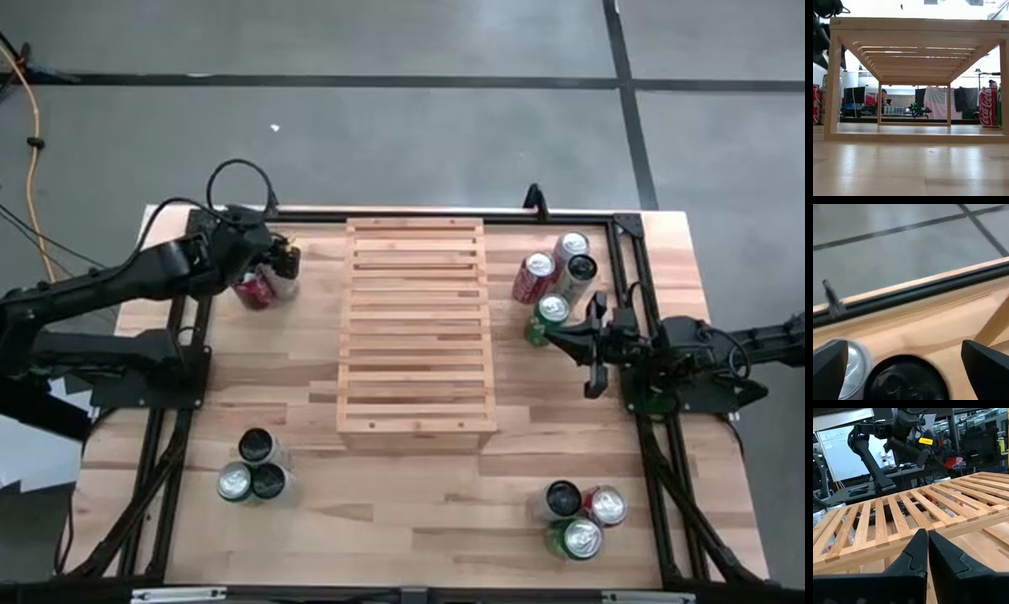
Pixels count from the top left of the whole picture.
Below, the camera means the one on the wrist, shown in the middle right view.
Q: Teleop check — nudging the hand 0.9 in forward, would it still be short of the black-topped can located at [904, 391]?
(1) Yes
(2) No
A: (2) No
